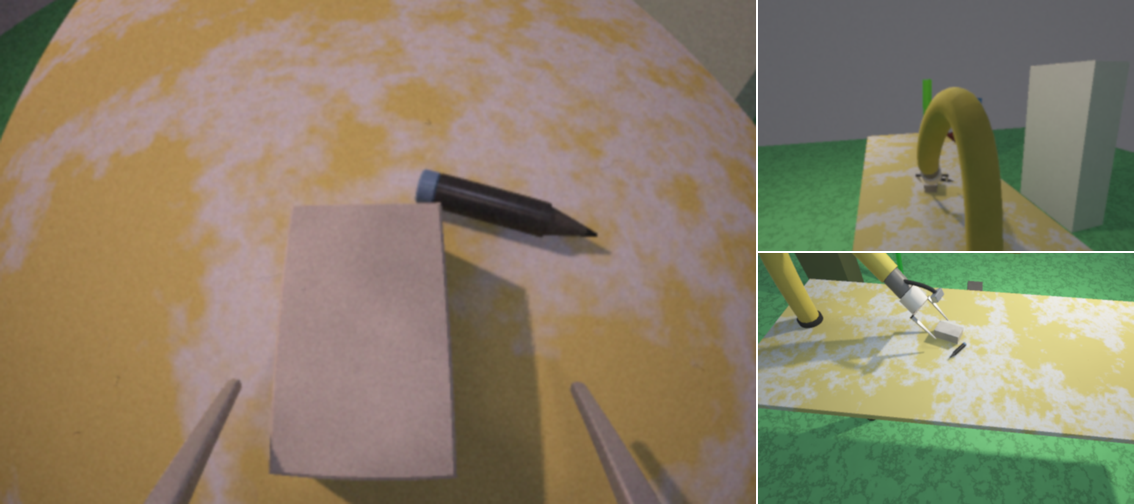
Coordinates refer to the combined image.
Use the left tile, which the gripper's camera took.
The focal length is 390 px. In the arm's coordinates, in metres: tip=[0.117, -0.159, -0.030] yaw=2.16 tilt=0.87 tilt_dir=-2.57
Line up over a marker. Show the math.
Marker: pixel (497, 206)
Going straight down, the gripper lands at: (405, 394)
Error right in the image ≈ 0.041 m
Error up in the image ≈ 0.079 m
Image right, in the arm's axes = (cos(yaw), sin(yaw)) = (cos(2.16), sin(2.16)) = (-0.556, 0.831)
Image up, in the arm's axes = (-sin(yaw), cos(yaw)) = (-0.831, -0.556)
Move = error right · image right + error up · image up = 0.041 · (-0.556, 0.831) + 0.079 · (-0.831, -0.556) = (-0.088, -0.010) m
New position = tip + move = (0.117, -0.159) + (-0.088, -0.010) = (0.029, -0.169) m
Distance to move = √((-0.088)² + (-0.010)²) = 0.089 m
Already lined up (within 0.02 m)? 0.089 ≥ 0.02, so no
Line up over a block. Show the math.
Block: pixel (364, 346)
Going straight down, the gripper lands at: (405, 394)
Error right in the image ≈ -0.012 m
Error up in the image ≈ 0.014 m
Image right, in the arm's axes = (cos(yaw), sin(yaw)) = (cos(2.16), sin(2.16)) = (-0.556, 0.831)
Image up, in the arm's axes = (-sin(yaw), cos(yaw)) = (-0.831, -0.556)
Move = error right · image right + error up · image up = -0.012 · (-0.556, 0.831) + 0.014 · (-0.831, -0.556) = (-0.005, -0.018) m
New position = tip + move = (0.117, -0.159) + (-0.005, -0.018) = (0.112, -0.177) m
Distance to move = √((-0.005)² + (-0.018)²) = 0.019 m
Already lined up (within 0.02 m)? 0.019 < 0.02, so yes
